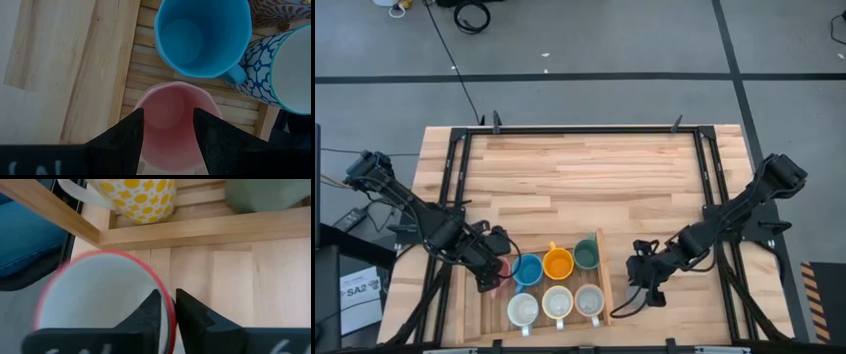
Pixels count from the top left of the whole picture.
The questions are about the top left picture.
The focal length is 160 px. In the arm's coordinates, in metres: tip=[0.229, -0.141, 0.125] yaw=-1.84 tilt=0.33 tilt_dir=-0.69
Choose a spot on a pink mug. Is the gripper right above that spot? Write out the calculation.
Pink mug: at (172, 121)
Going straight down, the gripper lands at: (153, 99)
Gap right in the image: about 0.027 m
Gap up in the image: about -0.032 m
Image right, in the arm's axes = (cos(yaw), sin(yaw)) = (cos(-1.84), sin(-1.84)) = (-0.266, -0.964)
Image up, in the arm's axes = (-sin(yaw), cos(yaw)) = (0.964, -0.266)
Move = gap right * image right + gap up * image up = 0.027 * (-0.266, -0.964) + (-0.032) * (0.964, -0.266) = (-0.038, -0.018) m
Target = tip + move = (0.229, -0.141) + (-0.038, -0.018) = (0.191, -0.159) m
Length of the move = sqrt((-0.038)^2 + (-0.018)^2) = 0.042 m
Lined up (within 0.02 m)? 0.042 >= 0.02, so no
